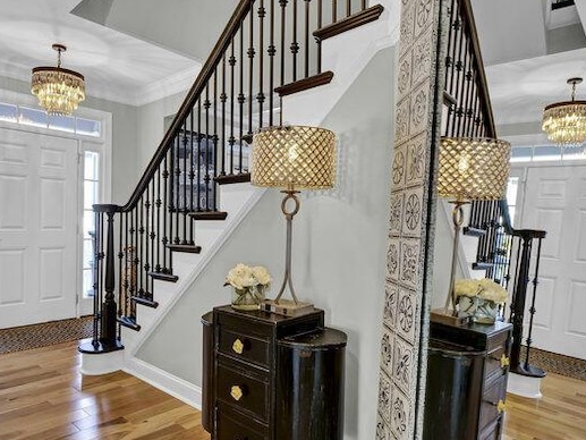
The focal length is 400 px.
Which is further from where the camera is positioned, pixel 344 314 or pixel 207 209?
pixel 207 209

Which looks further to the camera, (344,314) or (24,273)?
(24,273)

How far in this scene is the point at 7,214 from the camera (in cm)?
389

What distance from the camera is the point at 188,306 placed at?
2611 millimetres

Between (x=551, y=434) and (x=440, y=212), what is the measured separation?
0.54m

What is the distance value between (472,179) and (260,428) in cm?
128

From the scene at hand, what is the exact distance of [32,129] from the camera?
159 inches

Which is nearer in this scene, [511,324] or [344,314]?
[511,324]

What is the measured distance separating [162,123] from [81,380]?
113 inches

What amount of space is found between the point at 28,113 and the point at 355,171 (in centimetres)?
386

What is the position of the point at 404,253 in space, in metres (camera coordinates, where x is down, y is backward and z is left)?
(0.10, -1.24, -0.33)

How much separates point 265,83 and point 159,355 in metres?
2.63

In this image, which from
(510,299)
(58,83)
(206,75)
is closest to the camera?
(510,299)

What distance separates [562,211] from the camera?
82cm

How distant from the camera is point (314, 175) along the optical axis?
63.4 inches

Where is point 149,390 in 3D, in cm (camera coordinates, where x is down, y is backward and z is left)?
(120, -273, 102)

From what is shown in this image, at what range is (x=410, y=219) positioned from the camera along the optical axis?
119cm

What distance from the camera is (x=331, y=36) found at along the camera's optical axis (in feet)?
6.22

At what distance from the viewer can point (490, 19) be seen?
35.2 inches

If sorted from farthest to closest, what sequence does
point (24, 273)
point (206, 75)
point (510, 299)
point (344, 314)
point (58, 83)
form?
point (24, 273)
point (58, 83)
point (206, 75)
point (344, 314)
point (510, 299)

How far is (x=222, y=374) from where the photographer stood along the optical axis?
1776 millimetres

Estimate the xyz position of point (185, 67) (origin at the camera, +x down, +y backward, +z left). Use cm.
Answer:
(-154, -401, 109)

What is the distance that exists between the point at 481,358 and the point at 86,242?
453 centimetres
